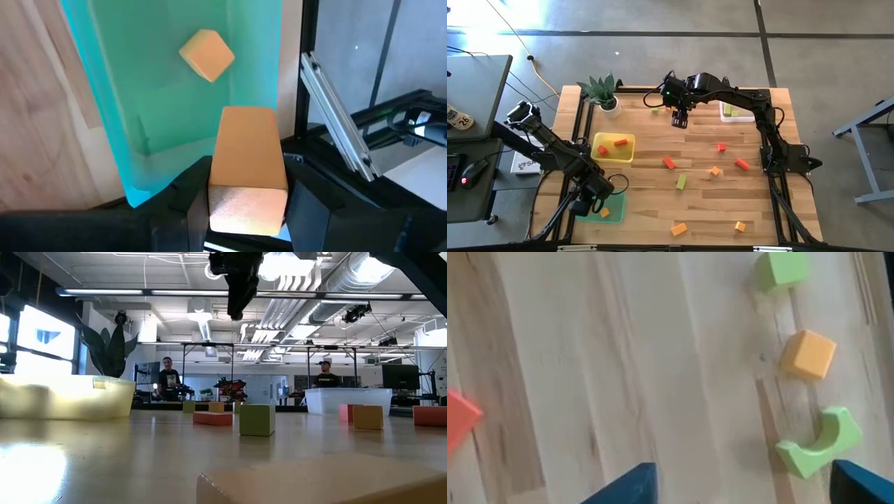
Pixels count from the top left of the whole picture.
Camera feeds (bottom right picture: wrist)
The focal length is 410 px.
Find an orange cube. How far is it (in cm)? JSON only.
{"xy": [810, 356], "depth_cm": 32.0}
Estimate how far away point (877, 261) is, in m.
0.365
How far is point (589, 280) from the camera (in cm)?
31.7
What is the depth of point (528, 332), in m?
0.308
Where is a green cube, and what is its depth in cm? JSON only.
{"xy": [783, 266], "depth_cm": 31.5}
